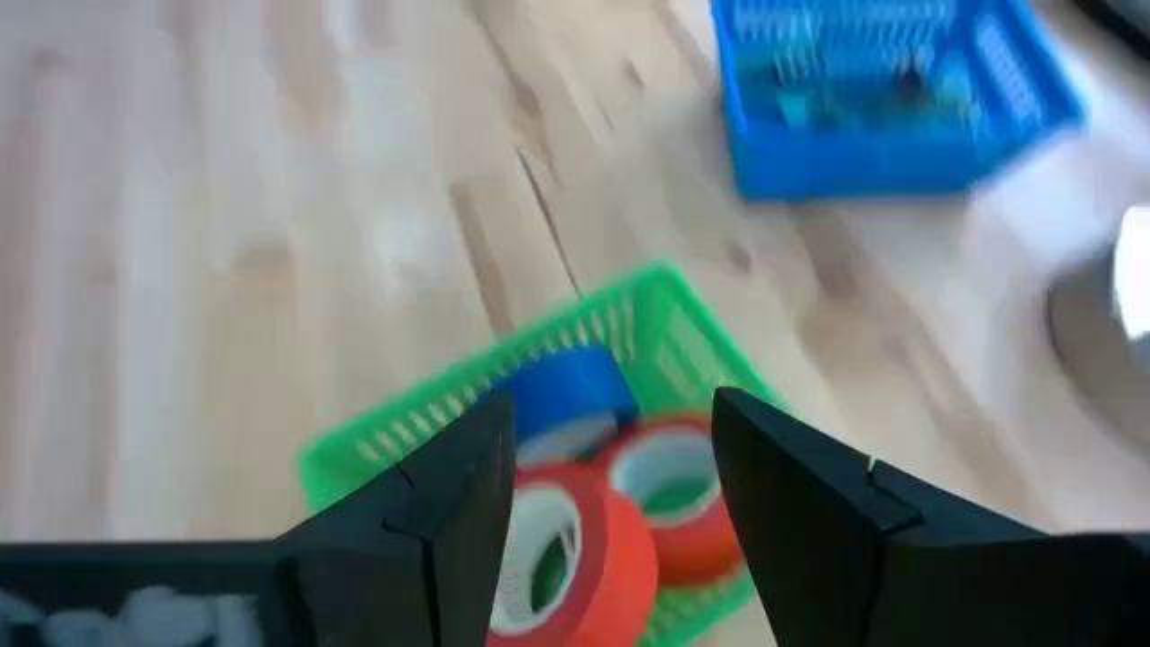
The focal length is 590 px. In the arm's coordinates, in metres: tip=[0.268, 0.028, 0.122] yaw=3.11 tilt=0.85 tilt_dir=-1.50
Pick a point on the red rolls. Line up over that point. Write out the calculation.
Red rolls: pixel (557, 540)
Spot straight below the gripper: (634, 504)
Gap right in the picture ≈ -0.026 m
Gap up in the picture ≈ -0.008 m
Picture right, in the arm's axes = (cos(yaw), sin(yaw)) = (cos(3.11), sin(3.11)) = (-1.000, 0.032)
Picture up, in the arm's axes = (-sin(yaw), cos(yaw)) = (-0.032, -1.000)
Move = gap right × picture right + gap up × picture up = -0.026 × (-1.000, 0.032) + (-0.008) × (-0.032, -1.000) = (0.026, 0.007) m
Goal = tip + move = (0.268, 0.028) + (0.026, 0.007) = (0.294, 0.035) m
Distance to move = √(0.026² + 0.007²) = 0.027 m
Lined up before moving (within 0.02 m)? 0.027 ≥ 0.02, so no
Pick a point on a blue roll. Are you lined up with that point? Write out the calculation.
Blue roll: pixel (566, 392)
Spot straight below the gripper: (634, 504)
Gap right in the picture ≈ -0.021 m
Gap up in the picture ≈ 0.038 m
Picture right, in the arm's axes = (cos(yaw), sin(yaw)) = (cos(3.11), sin(3.11)) = (-1.000, 0.032)
Picture up, in the arm's axes = (-sin(yaw), cos(yaw)) = (-0.032, -1.000)
Move = gap right × picture right + gap up × picture up = -0.021 × (-1.000, 0.032) + 0.038 × (-0.032, -1.000) = (0.020, -0.039) m
Goal = tip + move = (0.268, 0.028) + (0.020, -0.039) = (0.288, -0.011) m
Distance to move = √(0.020² + (-0.039)²) = 0.044 m
Lined up (within 0.02 m)? 0.044 ≥ 0.02, so no
